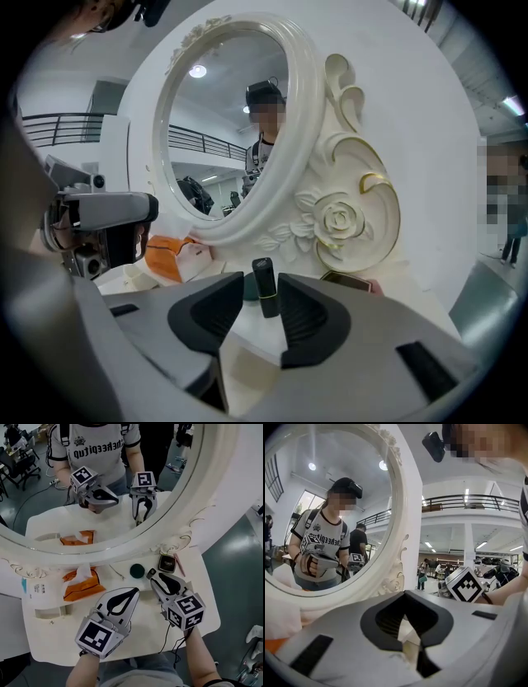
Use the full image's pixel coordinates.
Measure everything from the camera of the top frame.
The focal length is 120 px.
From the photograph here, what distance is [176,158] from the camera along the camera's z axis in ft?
10.551

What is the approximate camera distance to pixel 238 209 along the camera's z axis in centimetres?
19.1

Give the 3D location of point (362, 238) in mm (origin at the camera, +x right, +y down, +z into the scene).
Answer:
(120, 34, 127)

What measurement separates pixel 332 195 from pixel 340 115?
0.322 feet

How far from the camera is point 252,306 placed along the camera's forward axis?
0.443 feet

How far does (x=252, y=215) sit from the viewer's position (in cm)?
18.0

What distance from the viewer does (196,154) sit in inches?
144.34

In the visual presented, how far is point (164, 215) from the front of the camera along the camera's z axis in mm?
239

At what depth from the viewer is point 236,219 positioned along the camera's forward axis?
0.194 meters

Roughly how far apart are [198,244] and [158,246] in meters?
0.083

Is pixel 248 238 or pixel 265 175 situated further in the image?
pixel 248 238

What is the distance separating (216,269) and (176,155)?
14.212 feet

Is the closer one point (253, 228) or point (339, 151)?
point (339, 151)

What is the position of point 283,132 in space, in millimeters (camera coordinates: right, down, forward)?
(24, -96, 138)

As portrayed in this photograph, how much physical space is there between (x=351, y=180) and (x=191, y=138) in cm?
474.0

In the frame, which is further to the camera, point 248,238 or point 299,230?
point 248,238

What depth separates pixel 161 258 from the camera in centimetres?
19.4

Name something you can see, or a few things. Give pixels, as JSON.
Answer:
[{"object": "black lipstick", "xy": [264, 288]}]
